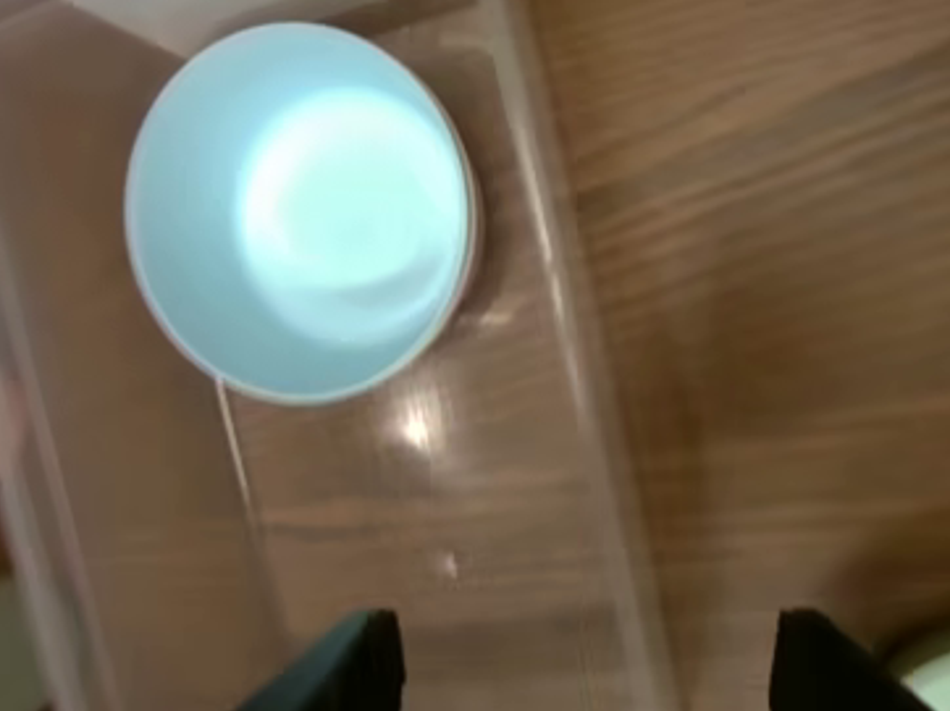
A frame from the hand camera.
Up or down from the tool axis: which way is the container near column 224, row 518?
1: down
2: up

1

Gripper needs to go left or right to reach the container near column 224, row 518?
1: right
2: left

2

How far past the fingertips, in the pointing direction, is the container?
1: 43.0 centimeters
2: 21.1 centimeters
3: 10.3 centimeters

2

